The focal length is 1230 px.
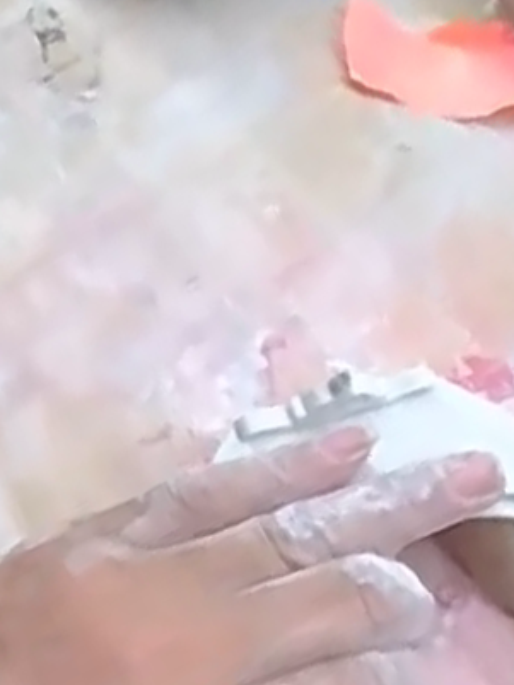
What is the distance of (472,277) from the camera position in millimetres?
342

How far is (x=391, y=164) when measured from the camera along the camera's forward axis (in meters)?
0.36

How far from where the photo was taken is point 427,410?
0.922 ft

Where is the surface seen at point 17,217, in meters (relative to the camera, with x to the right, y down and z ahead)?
(-0.067, -0.035, 0.339)

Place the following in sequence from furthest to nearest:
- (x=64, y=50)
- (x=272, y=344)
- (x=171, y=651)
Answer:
(x=64, y=50), (x=272, y=344), (x=171, y=651)

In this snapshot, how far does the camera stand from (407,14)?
392 millimetres

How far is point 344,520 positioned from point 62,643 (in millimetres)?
63

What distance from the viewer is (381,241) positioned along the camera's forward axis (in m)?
0.34

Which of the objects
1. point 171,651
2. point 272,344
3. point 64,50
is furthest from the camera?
point 64,50

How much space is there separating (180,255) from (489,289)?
0.09 m

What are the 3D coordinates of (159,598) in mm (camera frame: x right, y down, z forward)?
(-18, 48, 231)

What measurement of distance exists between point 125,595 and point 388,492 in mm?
61

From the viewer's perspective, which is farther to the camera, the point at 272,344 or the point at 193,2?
the point at 193,2

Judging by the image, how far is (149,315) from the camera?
328 millimetres

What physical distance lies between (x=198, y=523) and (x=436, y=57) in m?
0.19

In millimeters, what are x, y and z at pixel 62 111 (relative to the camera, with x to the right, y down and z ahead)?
(-57, -67, 356)

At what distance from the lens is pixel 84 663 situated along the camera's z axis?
0.727ft

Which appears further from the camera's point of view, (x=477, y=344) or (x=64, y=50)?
(x=64, y=50)

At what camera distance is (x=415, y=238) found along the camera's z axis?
1.136 ft

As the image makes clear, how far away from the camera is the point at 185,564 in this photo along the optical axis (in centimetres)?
23.9

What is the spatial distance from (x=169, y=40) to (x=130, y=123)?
3.4 centimetres

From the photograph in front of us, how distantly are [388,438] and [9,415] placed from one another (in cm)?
9.8
